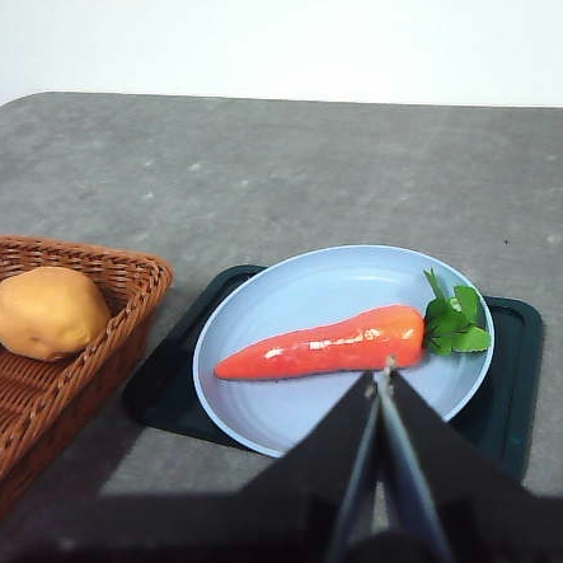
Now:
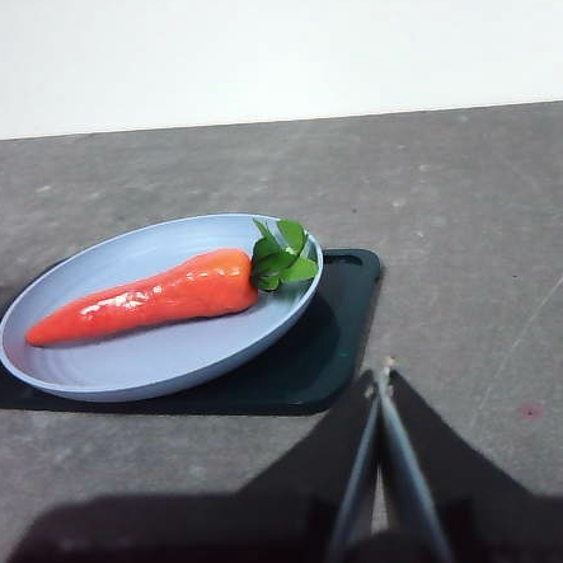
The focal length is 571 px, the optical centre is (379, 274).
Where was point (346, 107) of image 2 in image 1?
[489, 97]
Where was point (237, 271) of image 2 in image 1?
[410, 332]
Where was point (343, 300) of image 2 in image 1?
[507, 367]
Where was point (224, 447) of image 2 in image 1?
hidden
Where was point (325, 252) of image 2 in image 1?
[484, 298]
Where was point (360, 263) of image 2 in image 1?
[522, 321]
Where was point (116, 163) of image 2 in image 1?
[259, 142]
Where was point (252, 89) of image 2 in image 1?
[394, 70]
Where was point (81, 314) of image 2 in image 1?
[266, 357]
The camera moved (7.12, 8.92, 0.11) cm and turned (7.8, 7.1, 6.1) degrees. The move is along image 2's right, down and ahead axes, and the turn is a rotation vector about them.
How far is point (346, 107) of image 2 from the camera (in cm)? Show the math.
Match in image 1: (489, 97)
Lens distortion: small
With the camera's turn undone = (489, 97) rotated by (-7.8, -7.1, -6.1) degrees = (400, 175)
Parallax in y = 175 - 107 = 68 px
Pixels from centre = 175 - 274 = -99 px
Depth = (focal length · move down - pixels from centre · move ahead) / parallax = (571 · 8.92 - (-99) · 0.11) / 68 = (5093.32 - (-10.89)) / 68 = 5104.21 / 68 = 75.1 cm
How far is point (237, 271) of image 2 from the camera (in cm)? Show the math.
Match in image 1: (410, 332)
Lens distortion: small
With the camera's turn undone = (410, 332) rotated by (-7.8, -7.1, -6.1) degrees = (349, 412)
Parallax in y = 412 - 271 = 141 px
Pixels from centre = 412 - 274 = 138 px
Depth = (focal length · move down - pixels from centre · move ahead) / parallax = (571 · 8.92 - 138 · 0.11) / 141 = (5093.32 - 15.18) / 141 = 5078.14 / 141 = 36.0 cm
